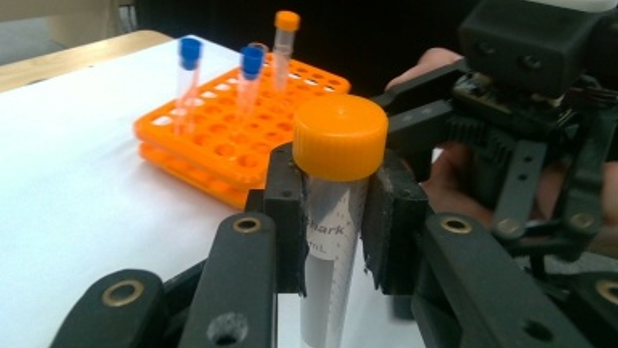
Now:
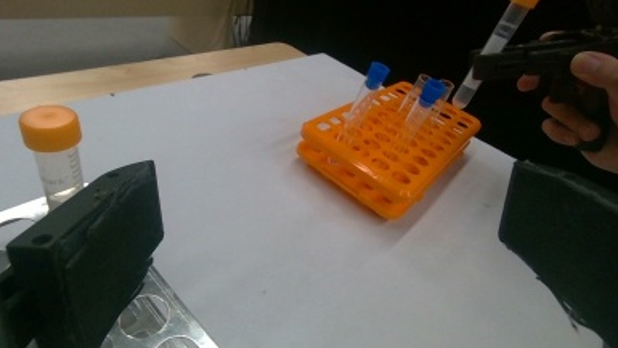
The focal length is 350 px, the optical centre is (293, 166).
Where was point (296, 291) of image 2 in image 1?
hidden
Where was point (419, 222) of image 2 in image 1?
hidden
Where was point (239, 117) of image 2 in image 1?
[77, 125]
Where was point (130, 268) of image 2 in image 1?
on the gripper
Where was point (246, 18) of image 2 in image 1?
[131, 8]
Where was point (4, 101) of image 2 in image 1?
out of view
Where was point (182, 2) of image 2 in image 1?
out of view
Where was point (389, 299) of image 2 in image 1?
hidden
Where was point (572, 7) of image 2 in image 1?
out of view
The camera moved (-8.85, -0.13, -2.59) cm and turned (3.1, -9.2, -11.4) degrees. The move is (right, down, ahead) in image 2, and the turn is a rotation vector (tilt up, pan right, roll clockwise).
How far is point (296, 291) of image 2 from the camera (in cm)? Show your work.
Match in image 1: hidden, so can't triangulate
Depth by eye ~ 25.2 cm
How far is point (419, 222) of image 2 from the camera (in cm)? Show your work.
Match in image 1: hidden, so can't triangulate
Depth by eye ~ 34.4 cm
